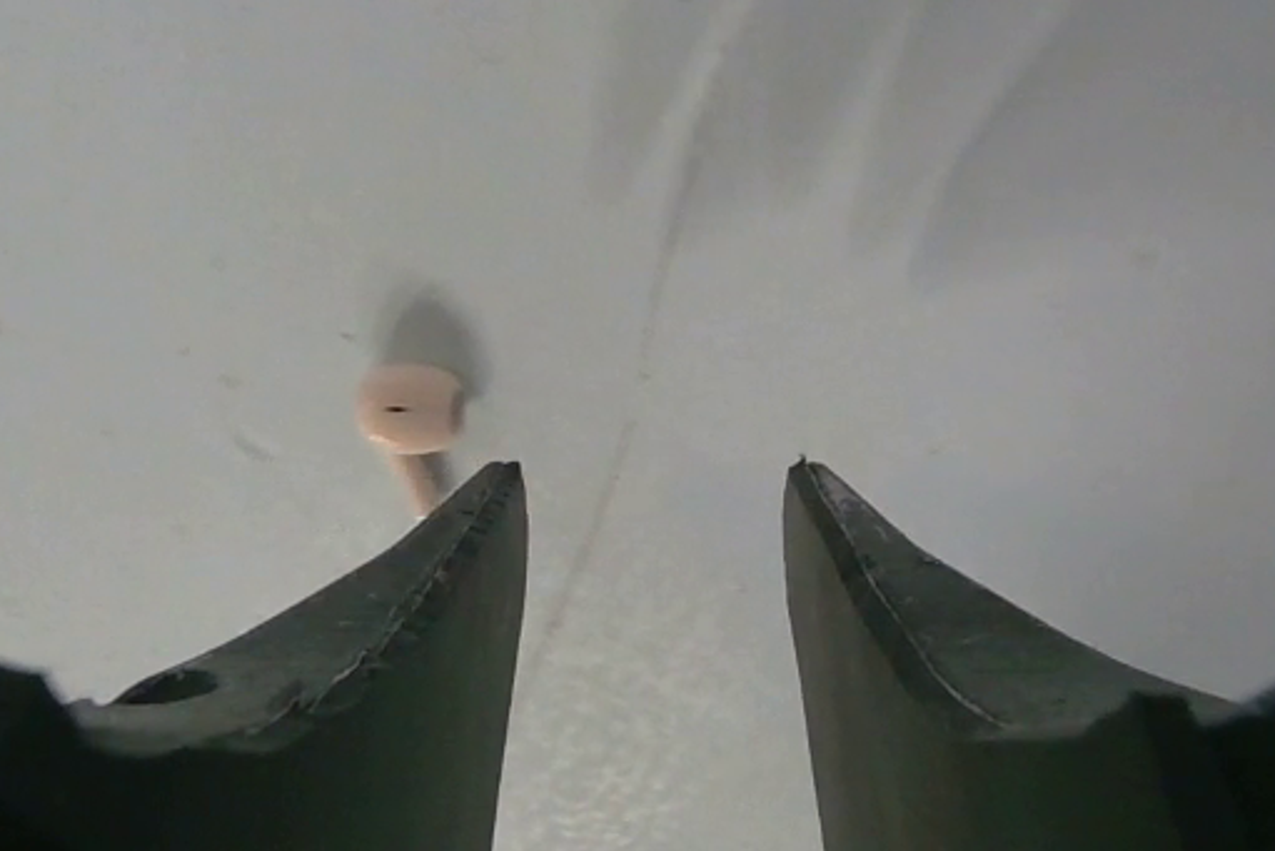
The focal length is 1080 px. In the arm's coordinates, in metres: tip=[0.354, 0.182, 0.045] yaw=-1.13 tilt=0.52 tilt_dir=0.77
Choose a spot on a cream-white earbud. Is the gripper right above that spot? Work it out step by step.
Cream-white earbud: pixel (410, 400)
Spot straight below the gripper: (689, 395)
Error right in the picture ≈ -0.049 m
Error up in the picture ≈ -0.005 m
Picture right, in the arm's axes = (cos(yaw), sin(yaw)) = (cos(-1.13), sin(-1.13)) = (0.427, -0.904)
Picture up, in the arm's axes = (-sin(yaw), cos(yaw)) = (0.904, 0.427)
Move = error right × picture right + error up × picture up = -0.049 × (0.427, -0.904) + (-0.005) × (0.904, 0.427) = (-0.025, 0.042) m
New position = tip + move = (0.354, 0.182) + (-0.025, 0.042) = (0.329, 0.224) m
Distance to move = √((-0.025)² + 0.042²) = 0.049 m
Lined up (within 0.02 m)? 0.049 ≥ 0.02, so no
